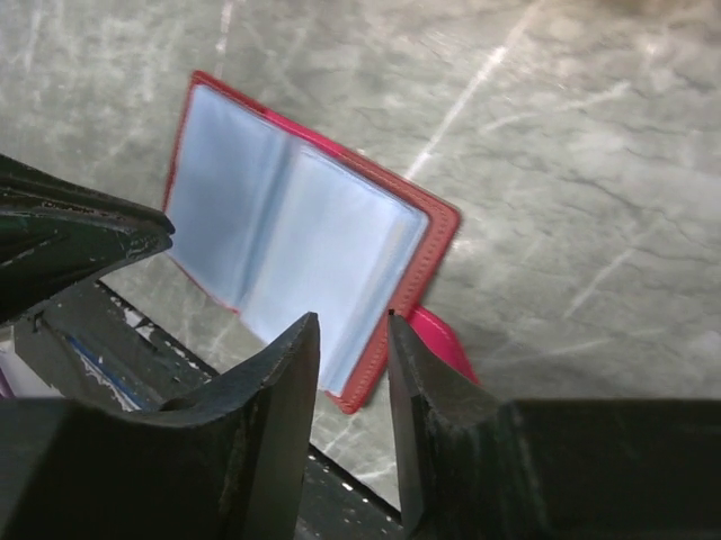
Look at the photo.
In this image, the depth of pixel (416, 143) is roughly 6.7 in.
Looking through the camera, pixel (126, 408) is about 12.1 in away.
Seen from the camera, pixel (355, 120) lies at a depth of 7.2 in.
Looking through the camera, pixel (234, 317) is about 9.5 in away.
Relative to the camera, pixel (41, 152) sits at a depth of 12.7 in.
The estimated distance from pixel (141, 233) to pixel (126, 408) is 7.4 in.
